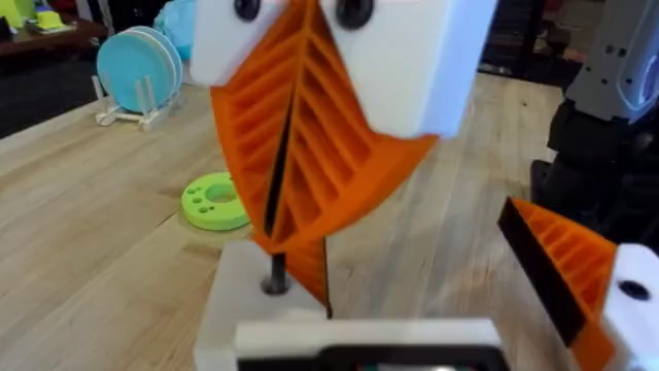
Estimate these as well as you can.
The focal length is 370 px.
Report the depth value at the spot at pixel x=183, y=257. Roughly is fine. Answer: 375 mm
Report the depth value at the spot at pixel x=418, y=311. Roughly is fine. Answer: 341 mm
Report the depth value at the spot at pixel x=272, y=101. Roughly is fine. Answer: 135 mm
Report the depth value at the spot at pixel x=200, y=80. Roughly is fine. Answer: 150 mm
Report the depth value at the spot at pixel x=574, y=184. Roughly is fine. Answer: 415 mm
